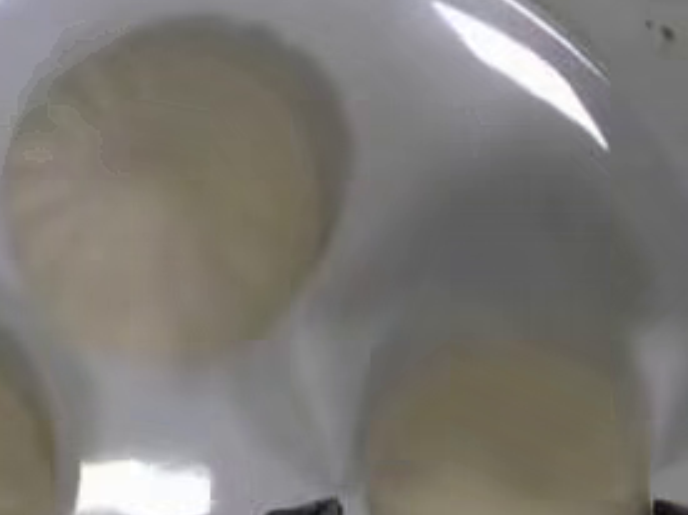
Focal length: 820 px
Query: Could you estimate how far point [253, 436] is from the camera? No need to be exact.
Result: 0.26 m.
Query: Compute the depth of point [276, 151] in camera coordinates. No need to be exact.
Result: 0.23 m.
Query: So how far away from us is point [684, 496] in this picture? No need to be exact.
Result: 0.23 m.
